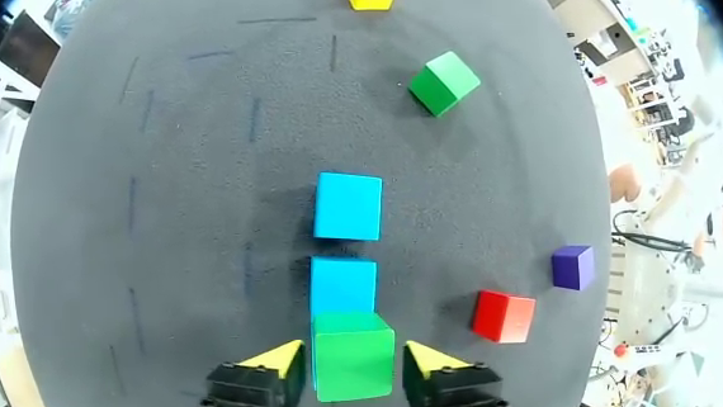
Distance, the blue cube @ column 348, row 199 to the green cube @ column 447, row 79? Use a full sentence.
The Euclidean distance from the blue cube @ column 348, row 199 to the green cube @ column 447, row 79 measures 99 millimetres.
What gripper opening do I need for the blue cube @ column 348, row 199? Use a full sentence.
The blue cube @ column 348, row 199 measures 30 millimetres across.
